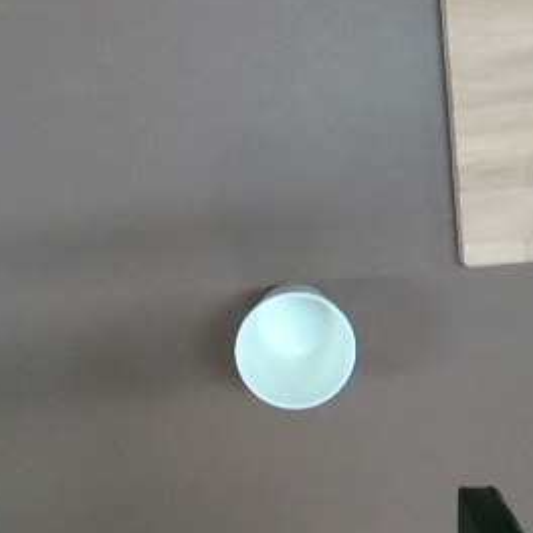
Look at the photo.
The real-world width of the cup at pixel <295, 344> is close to 8.3 cm.
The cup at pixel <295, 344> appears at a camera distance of 56.1 cm.
